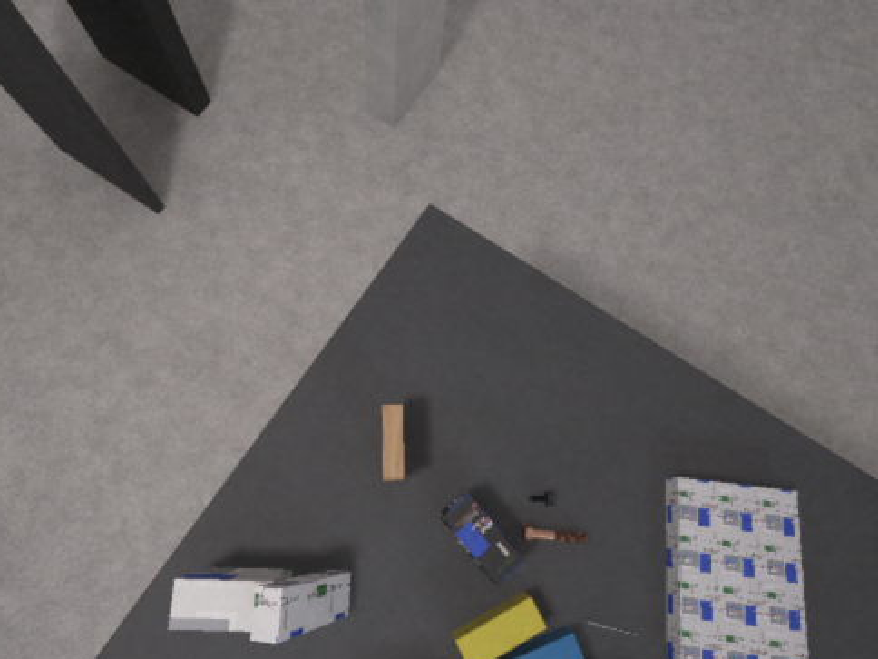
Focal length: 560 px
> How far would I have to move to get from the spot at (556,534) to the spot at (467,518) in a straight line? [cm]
12.5 cm
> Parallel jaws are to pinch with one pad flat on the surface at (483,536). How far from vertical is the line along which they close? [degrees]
0°
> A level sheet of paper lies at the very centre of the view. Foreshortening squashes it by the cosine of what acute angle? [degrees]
18°
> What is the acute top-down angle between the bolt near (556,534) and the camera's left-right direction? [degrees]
5°
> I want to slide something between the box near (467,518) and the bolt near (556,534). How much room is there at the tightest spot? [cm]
2.0 cm
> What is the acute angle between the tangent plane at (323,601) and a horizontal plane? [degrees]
67°
